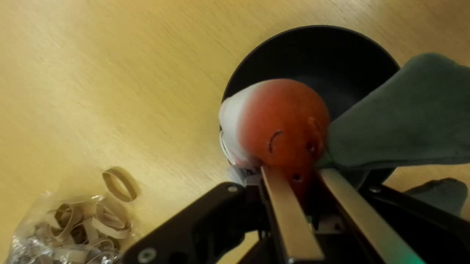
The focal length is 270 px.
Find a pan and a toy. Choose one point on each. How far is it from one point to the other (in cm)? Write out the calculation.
Pan: at (330, 59), depth ≈ 27.5 cm
Toy: at (286, 117), depth ≈ 12.8 cm
Offset across the image ≈ 9.9 cm
Depth offset = 27.5 - 12.8 = 14.7 cm
Distance = √(offset across the image² + depth offset²) = √(9.9² + 14.7²) = 17.7 cm
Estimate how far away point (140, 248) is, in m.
0.082
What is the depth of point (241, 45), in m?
0.308
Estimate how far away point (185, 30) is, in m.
0.317
